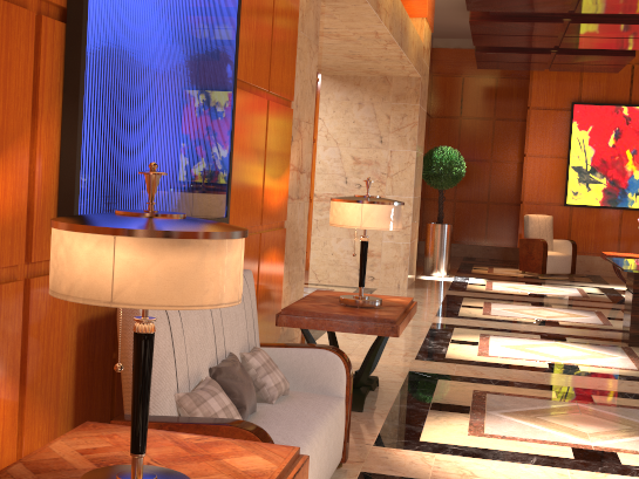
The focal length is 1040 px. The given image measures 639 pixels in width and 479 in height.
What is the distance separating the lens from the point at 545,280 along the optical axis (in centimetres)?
1624

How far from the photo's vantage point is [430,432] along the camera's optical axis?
5.90m

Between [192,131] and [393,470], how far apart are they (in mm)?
1917

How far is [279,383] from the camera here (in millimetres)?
4558

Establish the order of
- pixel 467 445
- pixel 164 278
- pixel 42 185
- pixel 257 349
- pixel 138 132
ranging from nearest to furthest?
pixel 164 278
pixel 42 185
pixel 138 132
pixel 257 349
pixel 467 445

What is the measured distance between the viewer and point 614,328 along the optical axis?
11.0 metres

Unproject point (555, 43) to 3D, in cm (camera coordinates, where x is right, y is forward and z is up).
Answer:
(304, 1373, 254)

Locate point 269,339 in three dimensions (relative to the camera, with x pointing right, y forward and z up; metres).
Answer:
(-0.33, 6.70, -0.64)

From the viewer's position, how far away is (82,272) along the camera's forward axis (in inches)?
87.1

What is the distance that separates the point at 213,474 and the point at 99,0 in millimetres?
1608

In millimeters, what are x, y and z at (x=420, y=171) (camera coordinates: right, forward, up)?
(1378, 14451, 937)

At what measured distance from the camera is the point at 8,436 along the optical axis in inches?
120

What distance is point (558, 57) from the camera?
49.8 ft

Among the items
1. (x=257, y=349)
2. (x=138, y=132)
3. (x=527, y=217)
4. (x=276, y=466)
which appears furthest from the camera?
(x=527, y=217)

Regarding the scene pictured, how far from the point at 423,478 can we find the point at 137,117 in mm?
2290

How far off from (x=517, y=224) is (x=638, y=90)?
3671 millimetres

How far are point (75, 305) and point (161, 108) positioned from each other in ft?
3.18

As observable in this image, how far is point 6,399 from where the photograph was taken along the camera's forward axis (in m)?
3.01

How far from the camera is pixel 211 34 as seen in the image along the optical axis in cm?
470

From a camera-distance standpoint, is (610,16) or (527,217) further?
(527,217)

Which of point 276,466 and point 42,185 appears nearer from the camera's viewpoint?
point 276,466

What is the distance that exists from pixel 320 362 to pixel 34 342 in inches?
79.0

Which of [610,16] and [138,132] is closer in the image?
[138,132]
